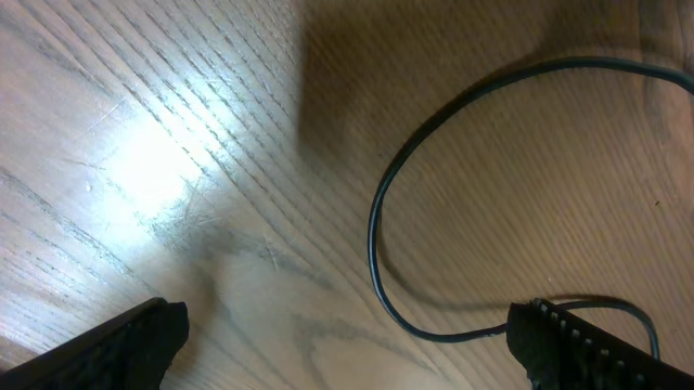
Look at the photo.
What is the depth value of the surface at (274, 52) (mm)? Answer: 150
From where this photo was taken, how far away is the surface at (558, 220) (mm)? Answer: 198
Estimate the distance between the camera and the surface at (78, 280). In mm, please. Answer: 193
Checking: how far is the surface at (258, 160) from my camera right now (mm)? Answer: 170
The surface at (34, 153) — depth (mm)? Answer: 161
